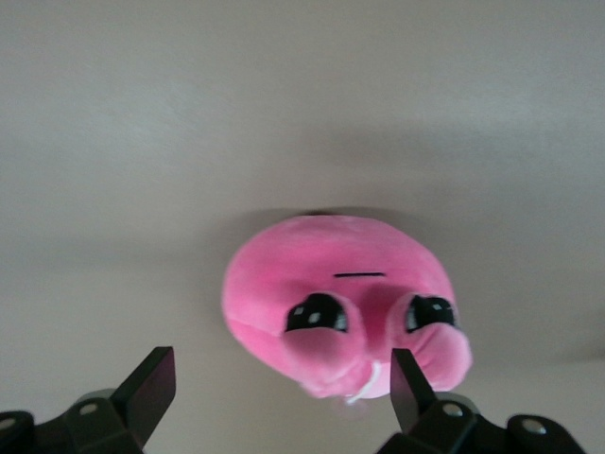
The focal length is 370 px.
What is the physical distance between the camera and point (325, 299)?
0.698ft

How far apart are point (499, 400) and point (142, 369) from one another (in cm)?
45.0

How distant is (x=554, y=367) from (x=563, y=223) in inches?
6.94

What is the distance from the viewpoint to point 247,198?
358mm

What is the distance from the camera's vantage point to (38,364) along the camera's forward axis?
0.393 m

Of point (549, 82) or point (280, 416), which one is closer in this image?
point (549, 82)

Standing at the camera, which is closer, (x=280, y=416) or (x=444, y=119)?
(x=444, y=119)

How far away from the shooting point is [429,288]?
9.90 inches

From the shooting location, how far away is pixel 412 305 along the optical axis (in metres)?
0.211

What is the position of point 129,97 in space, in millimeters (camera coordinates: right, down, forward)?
(-158, -120, 328)

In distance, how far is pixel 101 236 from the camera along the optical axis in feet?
1.180

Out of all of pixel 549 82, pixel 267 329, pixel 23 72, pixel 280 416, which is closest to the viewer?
pixel 267 329

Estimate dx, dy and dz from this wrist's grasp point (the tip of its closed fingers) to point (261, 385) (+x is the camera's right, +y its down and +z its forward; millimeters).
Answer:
(-40, 113, 250)

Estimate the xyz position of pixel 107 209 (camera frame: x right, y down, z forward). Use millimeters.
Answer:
(-192, -21, 353)

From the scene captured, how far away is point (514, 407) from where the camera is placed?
441 millimetres

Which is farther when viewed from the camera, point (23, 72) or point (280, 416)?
point (280, 416)

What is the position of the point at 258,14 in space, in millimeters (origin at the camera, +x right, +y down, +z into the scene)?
(-41, -188, 316)

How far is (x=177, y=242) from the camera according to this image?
36.5cm

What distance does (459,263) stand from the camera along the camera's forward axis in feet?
1.272

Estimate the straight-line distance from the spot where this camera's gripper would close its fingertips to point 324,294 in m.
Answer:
0.064

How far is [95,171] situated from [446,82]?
0.339 m

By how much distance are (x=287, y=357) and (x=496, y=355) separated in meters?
0.327

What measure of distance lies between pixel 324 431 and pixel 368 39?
42.7cm

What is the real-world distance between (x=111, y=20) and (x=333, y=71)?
0.196m

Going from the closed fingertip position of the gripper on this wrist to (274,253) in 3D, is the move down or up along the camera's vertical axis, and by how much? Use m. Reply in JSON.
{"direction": "up", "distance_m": 0.046}

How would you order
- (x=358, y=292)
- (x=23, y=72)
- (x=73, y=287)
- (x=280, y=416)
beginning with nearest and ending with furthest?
(x=358, y=292), (x=23, y=72), (x=73, y=287), (x=280, y=416)

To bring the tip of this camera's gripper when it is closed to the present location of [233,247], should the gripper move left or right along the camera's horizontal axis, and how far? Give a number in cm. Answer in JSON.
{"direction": "left", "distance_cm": 6.2}
